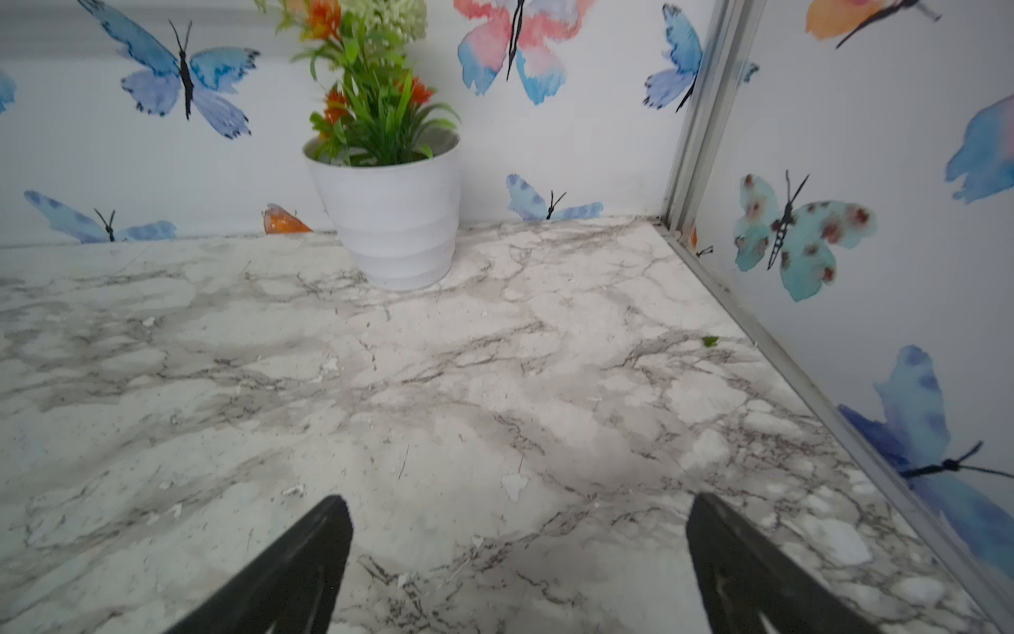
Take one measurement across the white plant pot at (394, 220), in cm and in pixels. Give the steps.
Actual span ≈ 10.9 cm
Edges: (328, 216), (459, 211)
Apparent span = √((459 − 328)² + (216 − 211)²) = 131 px
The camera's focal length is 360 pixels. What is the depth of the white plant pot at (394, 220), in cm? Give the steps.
Distance from the camera = focal length × actual span / apparent span = 360 × 10.9 / 131 = 30.0 cm
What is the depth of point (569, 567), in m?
0.181
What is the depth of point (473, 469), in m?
0.217
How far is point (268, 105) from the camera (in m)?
0.383
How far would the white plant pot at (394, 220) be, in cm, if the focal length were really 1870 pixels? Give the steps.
Distance from the camera = focal length × actual span / apparent span = 1870 × 10.9 / 131 = 155.6 cm
